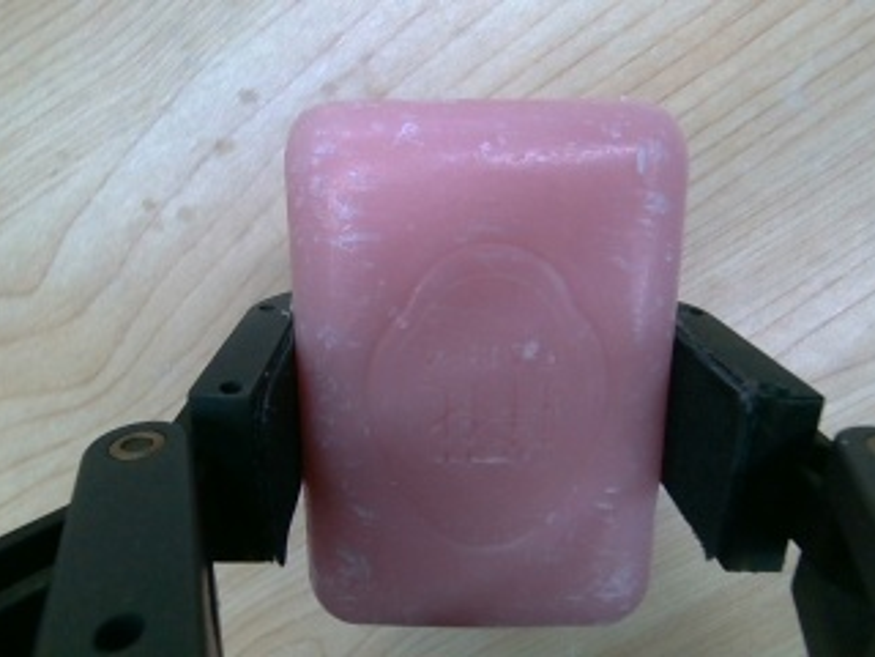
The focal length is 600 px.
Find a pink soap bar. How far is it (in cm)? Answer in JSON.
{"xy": [488, 212], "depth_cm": 6.9}
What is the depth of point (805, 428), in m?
0.066
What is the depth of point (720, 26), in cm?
12.4
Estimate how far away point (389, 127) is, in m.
0.070
